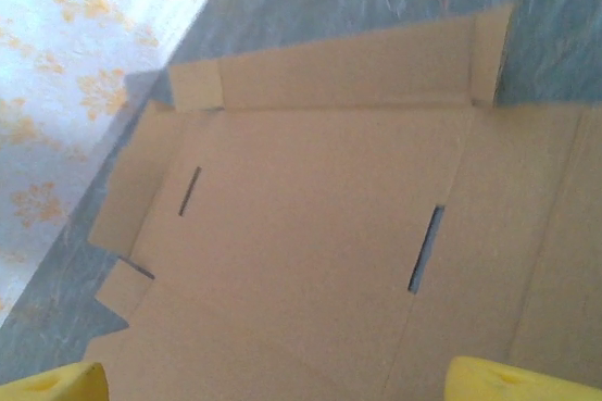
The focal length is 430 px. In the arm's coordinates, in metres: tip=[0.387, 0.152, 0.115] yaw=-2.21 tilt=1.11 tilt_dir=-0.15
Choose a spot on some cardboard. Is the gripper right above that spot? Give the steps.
Cardboard: at (446, 62)
Where the gripper would land: (454, 398)
Error right in the picture ≈ 0.026 m
Error up in the picture ≈ 0.150 m
Picture right, in the arm's axes = (cos(yaw), sin(yaw)) = (cos(-2.21), sin(-2.21)) = (-0.597, -0.803)
Picture up, in the arm's axes = (-sin(yaw), cos(yaw)) = (0.803, -0.597)
Move = error right * picture right + error up * picture up = 0.026 * (-0.597, -0.803) + 0.150 * (0.803, -0.597) = (0.105, -0.110) m
New position = tip + move = (0.387, 0.152) + (0.105, -0.110) = (0.492, 0.042) m
Distance to move = sqrt(0.105^2 + (-0.110)^2) = 0.152 m
Lined up (within 0.02 m)? 0.152 >= 0.02, so no
